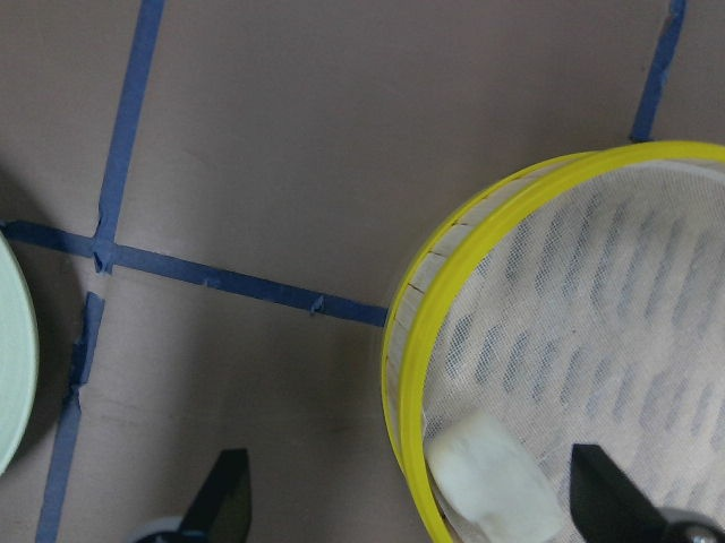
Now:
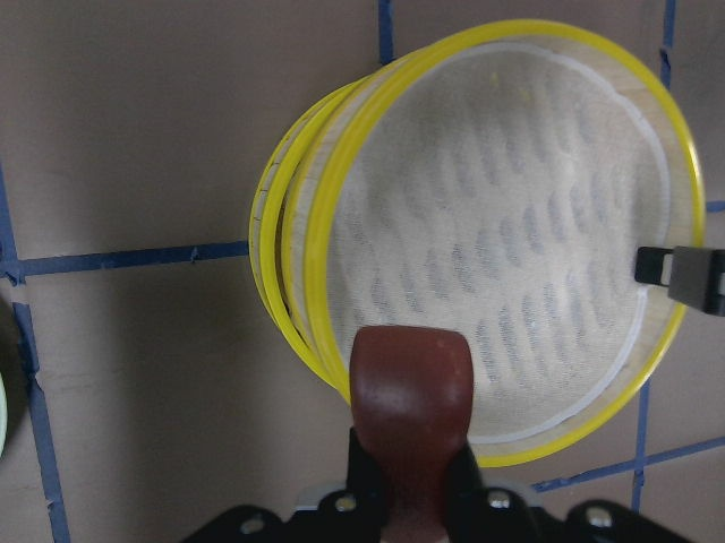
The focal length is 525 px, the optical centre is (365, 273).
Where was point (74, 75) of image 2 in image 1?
[258, 48]
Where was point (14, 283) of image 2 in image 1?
[98, 268]
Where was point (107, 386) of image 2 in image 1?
[155, 431]
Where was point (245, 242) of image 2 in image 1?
[384, 310]
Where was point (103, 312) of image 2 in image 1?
[185, 339]
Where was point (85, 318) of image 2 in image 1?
[162, 339]
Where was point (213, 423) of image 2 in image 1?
[262, 526]
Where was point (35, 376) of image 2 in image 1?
[79, 389]
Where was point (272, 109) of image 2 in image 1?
[475, 155]
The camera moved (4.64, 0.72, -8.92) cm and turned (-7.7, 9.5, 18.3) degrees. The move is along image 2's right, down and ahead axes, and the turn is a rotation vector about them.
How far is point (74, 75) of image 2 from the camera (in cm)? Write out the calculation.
Same point in image 1: (258, 48)
Lens distortion: small
Corrected for the turn = (258, 48) rotated by (7.7, -9.5, -18.3) degrees = (66, 10)
Shift in y = 10 - 75 = -65 px
Pixels from centre = 10 - 273 = -263 px
Depth = (focal length * move down - pixels from centre * move ahead) / shift = (525 * 0.72 - (-263) * (-8.92)) / (-65) = (378 - 2345.96) / (-65) = -1967.96 / (-65) = 30.3 cm
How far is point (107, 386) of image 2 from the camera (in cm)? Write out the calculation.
Same point in image 1: (155, 431)
Lens distortion: small
Corrected for the turn = (155, 431) rotated by (7.7, -9.5, -18.3) degrees = (112, 440)
Shift in y = 440 - 386 = 54 px
Pixels from centre = 440 - 273 = 167 px
Depth = (focal length * move down - pixels from centre * move ahead) / shift = (525 * 0.72 - 167 * (-8.92)) / 54 = (378 - (-1489.64)) / 54 = 1867.64 / 54 = 34.6 cm
